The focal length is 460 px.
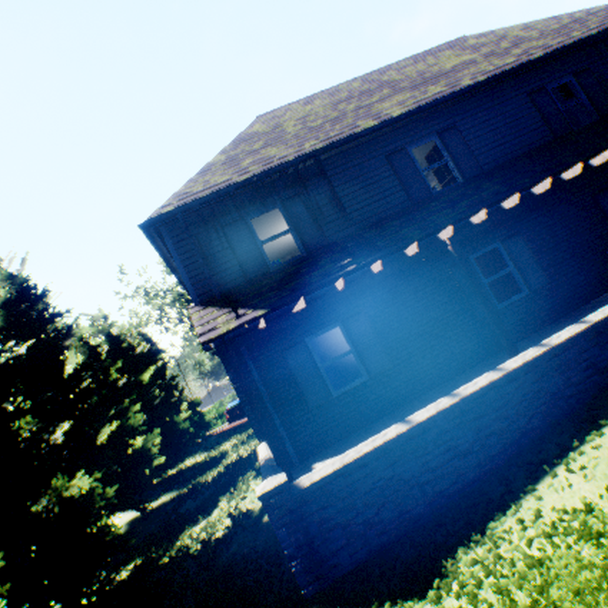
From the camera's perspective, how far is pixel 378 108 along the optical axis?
13.8 m

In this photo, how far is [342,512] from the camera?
622 centimetres

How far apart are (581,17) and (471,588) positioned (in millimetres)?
19177

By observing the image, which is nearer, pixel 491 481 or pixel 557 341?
pixel 491 481

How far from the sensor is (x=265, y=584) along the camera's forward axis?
7538 millimetres

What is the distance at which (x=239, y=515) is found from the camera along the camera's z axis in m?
10.3

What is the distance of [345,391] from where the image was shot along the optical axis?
1152 cm

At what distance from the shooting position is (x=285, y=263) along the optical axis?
1181cm

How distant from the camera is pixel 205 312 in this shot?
1101cm

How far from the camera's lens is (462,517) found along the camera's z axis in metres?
6.04

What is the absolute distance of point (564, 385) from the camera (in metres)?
6.86

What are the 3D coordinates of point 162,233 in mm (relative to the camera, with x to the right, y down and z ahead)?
(-3626, -1823, 11539)

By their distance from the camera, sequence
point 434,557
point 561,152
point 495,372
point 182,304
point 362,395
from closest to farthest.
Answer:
1. point 434,557
2. point 495,372
3. point 362,395
4. point 561,152
5. point 182,304

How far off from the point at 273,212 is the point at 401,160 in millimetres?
4421

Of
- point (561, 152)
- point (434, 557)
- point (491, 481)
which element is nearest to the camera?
point (434, 557)

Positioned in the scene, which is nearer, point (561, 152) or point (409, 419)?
point (409, 419)

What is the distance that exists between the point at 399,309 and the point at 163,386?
25760 mm

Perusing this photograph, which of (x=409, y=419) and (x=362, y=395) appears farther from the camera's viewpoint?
(x=362, y=395)

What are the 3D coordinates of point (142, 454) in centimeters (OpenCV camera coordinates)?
(-638, 585, 1836)

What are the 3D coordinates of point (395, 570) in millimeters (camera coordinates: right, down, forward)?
(1126, 3259, 5920)

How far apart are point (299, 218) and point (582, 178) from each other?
21.3ft

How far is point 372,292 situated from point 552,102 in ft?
27.0

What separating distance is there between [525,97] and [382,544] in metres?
13.1
